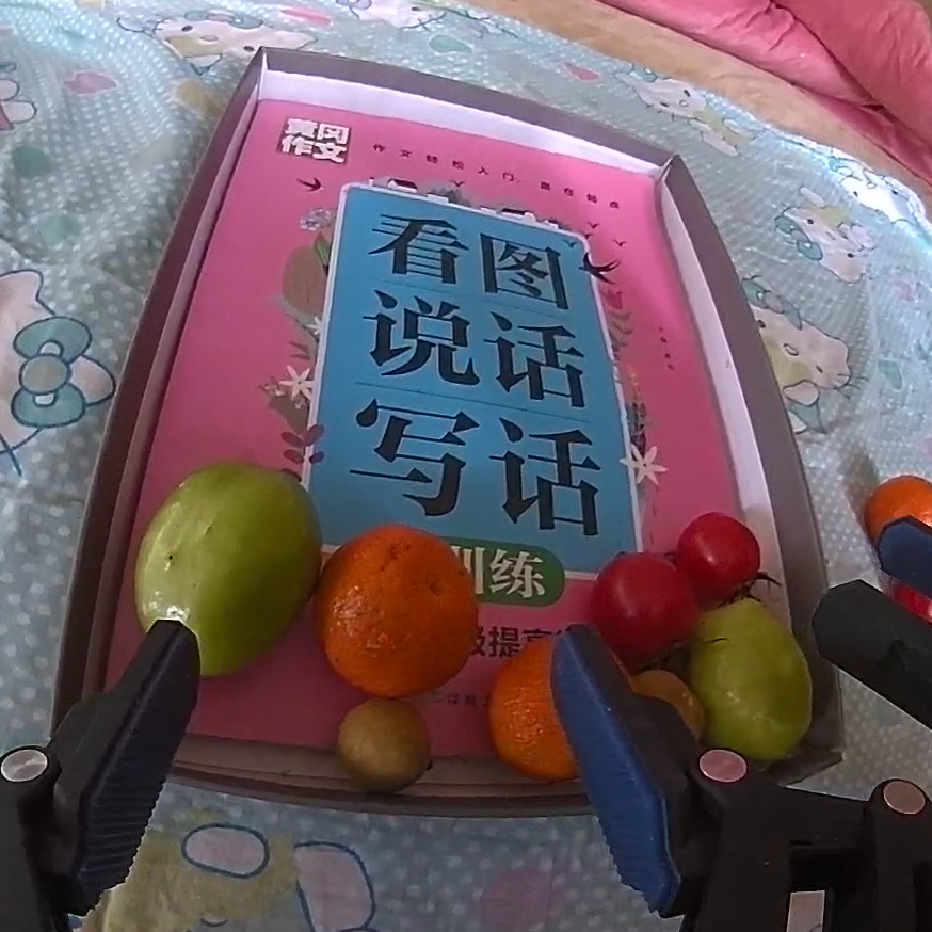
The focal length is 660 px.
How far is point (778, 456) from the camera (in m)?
0.217
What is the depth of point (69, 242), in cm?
22.3
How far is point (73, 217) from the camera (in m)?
0.229
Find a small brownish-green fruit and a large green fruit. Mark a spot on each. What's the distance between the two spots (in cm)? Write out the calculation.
Small brownish-green fruit: at (380, 740), depth ≈ 14.3 cm
Large green fruit: at (225, 562), depth ≈ 14.0 cm
Difference in the image plane ≈ 5.4 cm
Depth difference = 14.3 - 14.0 = 0.3 cm
Distance = √(difference in the image plane² + depth difference²) = √(5.4² + 0.3²) = 5.4 cm
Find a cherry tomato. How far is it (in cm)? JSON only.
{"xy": [640, 600], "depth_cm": 17.3}
